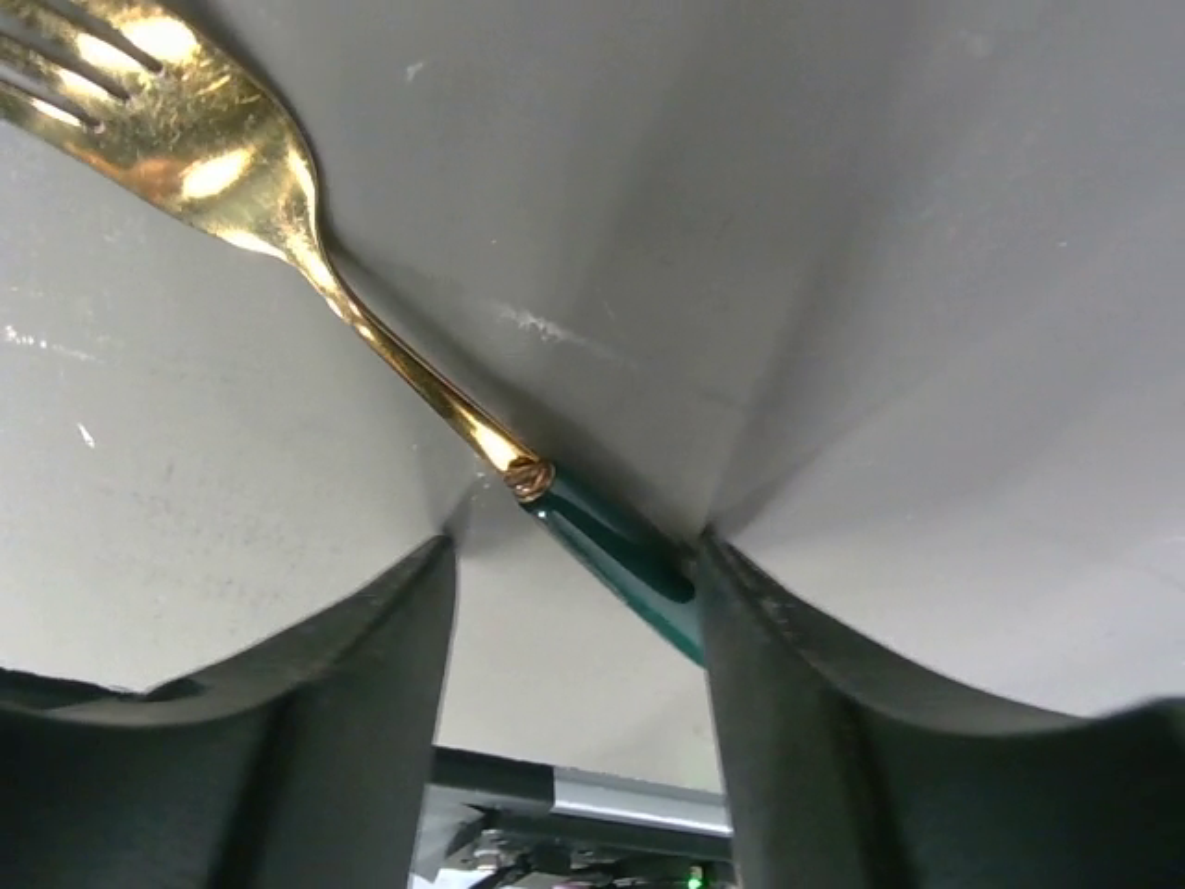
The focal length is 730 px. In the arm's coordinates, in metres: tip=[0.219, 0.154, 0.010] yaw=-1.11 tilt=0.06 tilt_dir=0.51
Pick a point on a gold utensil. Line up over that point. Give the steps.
Gold utensil: pixel (117, 82)
Going straight down, the gripper lands at: (574, 543)
Offset right in the image ≈ -0.052 m
Offset up in the image ≈ 0.092 m
Image right, in the arm's axes = (cos(yaw), sin(yaw)) = (cos(-1.11), sin(-1.11)) = (0.445, -0.896)
Image up, in the arm's axes = (-sin(yaw), cos(yaw)) = (0.896, 0.445)
Move = offset right × image right + offset up × image up = -0.052 × (0.445, -0.896) + 0.092 × (0.896, 0.445) = (0.059, 0.088) m
Goal = tip + move = (0.219, 0.154) + (0.059, 0.088) = (0.278, 0.242) m
Length of the move = √(0.059² + 0.088²) = 0.106 m
Lined up to begin with (within 0.02 m)? 0.106 ≥ 0.02, so no
